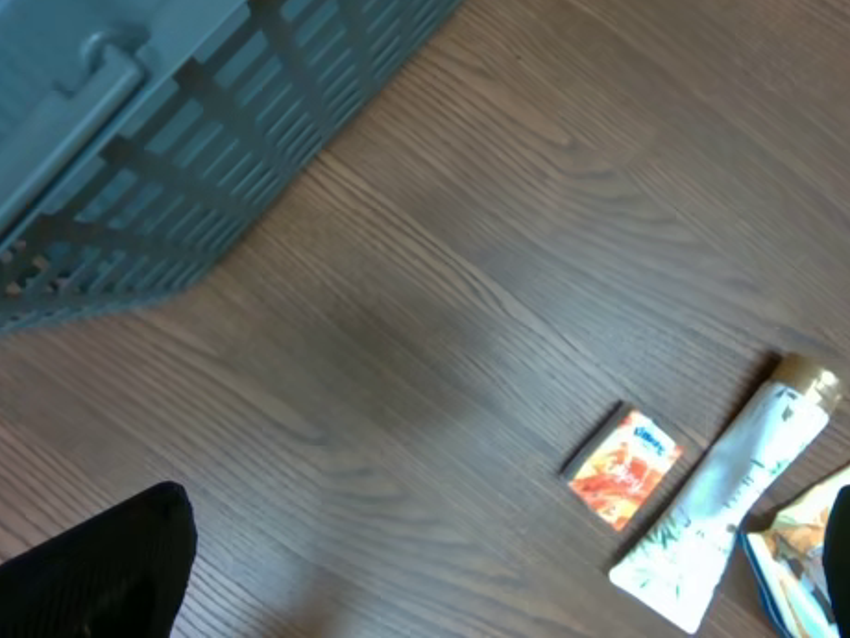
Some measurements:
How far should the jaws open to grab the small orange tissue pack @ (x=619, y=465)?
2.9 inches
